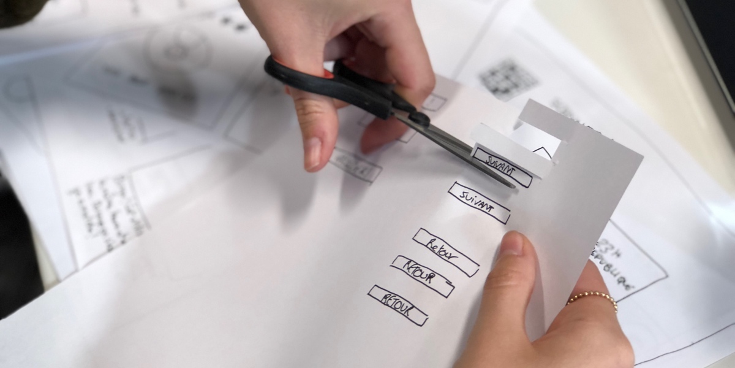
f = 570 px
Input: the scissors or the gold beaded ring nearer to camera
Reply in plain English.
Output: Of the scissors and the gold beaded ring, the lower depth value goes to the gold beaded ring.
Input: Not the pixel distance, the real one: how far is pixel (695, 282) from the gold beaded ring near (595, 294)? Roughly is fine. Reply in plain English.
Output: Between pixel (695, 282) and the gold beaded ring near (595, 294), the distance is 75 mm.
Input: Has pixel (39, 167) got more than 500 mm of space between it and the camera? Yes or no?
Output: no
Input: How far is pixel (346, 267) from where the picture was taken? Roughly is fine. Reply in plain English.
Output: From the look of it, pixel (346, 267) is 289 mm from the camera.
Input: Kindly provide the distance between the scissors near (375, 104) and pixel (346, 267). Roughly is fine. Reply in plain English.
Output: The vector from the scissors near (375, 104) to pixel (346, 267) has a length of 89 mm.
Input: what depth is pixel (716, 218) at
Roughly is fine. Reply in plain English.
Output: The scene depth at pixel (716, 218) is 313 mm.
